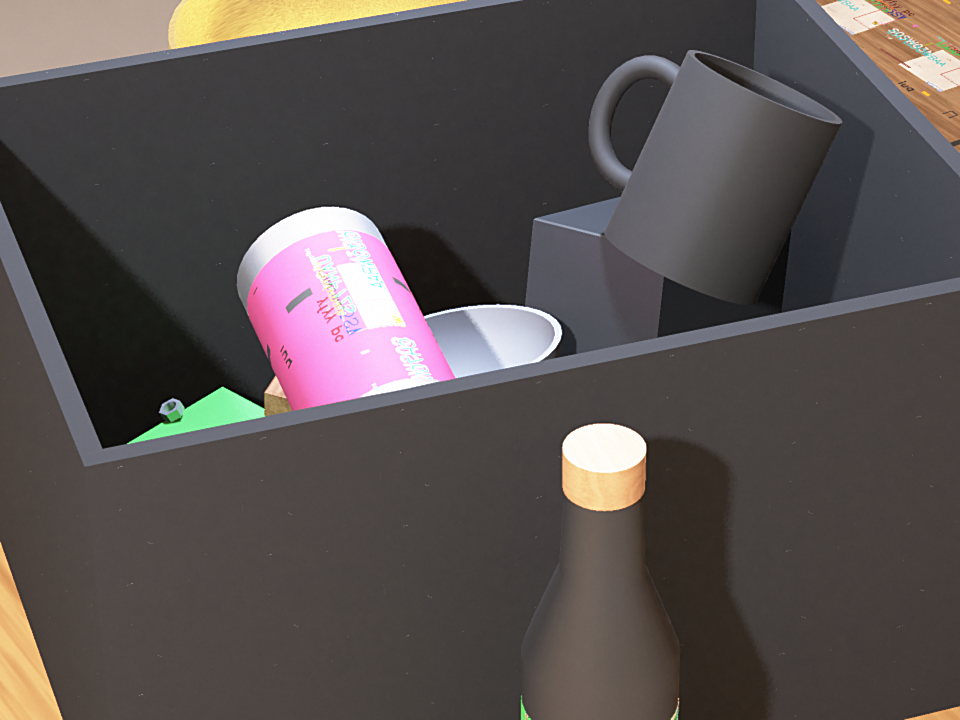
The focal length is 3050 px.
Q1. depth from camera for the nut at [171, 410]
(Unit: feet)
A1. 4.6 feet.

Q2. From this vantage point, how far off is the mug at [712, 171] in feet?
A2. 4.2 feet.

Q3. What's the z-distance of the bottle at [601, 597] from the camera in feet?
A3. 3.7 feet.

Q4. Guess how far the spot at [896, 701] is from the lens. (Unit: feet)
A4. 4.3 feet.

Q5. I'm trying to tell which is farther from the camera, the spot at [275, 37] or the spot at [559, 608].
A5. The spot at [275, 37].

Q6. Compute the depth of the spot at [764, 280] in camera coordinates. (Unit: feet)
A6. 4.3 feet.

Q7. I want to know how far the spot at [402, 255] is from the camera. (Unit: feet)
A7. 4.8 feet.

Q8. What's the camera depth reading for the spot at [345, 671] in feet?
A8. 4.0 feet.

